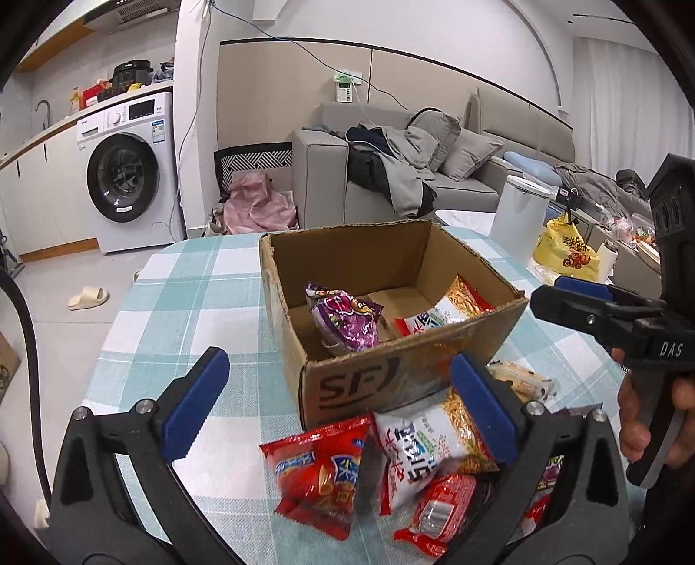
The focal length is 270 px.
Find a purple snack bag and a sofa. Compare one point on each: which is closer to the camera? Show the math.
Purple snack bag: at (345, 320), depth ≈ 28.2 cm
Sofa: at (365, 204), depth ≈ 134.6 cm
Depths: 28.2 < 134.6
Answer: purple snack bag
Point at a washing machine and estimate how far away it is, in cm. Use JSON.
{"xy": [126, 174], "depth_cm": 117.3}
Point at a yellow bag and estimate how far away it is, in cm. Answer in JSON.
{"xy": [565, 252], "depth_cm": 72.1}
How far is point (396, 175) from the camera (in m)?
1.378
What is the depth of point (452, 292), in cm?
30.2
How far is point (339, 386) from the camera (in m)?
0.187
